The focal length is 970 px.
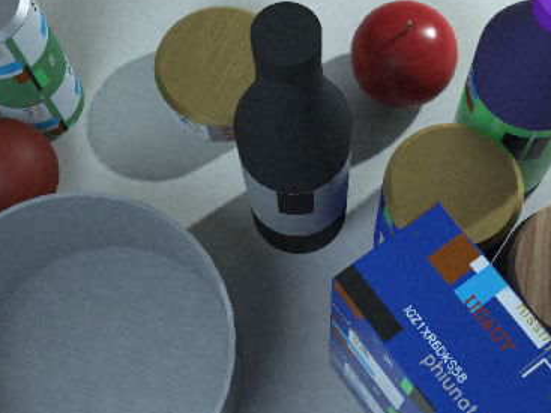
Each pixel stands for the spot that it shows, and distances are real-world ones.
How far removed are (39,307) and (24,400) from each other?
5.7 cm

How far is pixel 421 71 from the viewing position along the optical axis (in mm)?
583

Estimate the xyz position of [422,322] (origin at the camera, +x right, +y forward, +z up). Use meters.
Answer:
(0.058, 0.378, -0.045)

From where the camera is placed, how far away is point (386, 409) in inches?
19.00

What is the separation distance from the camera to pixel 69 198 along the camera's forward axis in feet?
1.735

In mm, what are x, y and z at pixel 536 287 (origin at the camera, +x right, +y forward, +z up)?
(126, 461, -39)

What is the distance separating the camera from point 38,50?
1.801 feet

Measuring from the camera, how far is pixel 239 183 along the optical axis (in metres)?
0.624

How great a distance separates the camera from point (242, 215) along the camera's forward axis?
61.7 cm

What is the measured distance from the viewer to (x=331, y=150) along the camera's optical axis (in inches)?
18.54

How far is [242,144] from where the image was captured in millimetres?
479

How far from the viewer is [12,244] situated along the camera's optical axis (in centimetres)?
55.7

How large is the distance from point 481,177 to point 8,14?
10.42 inches

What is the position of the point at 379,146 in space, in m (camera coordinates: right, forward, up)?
(0.068, 0.628, 0.039)
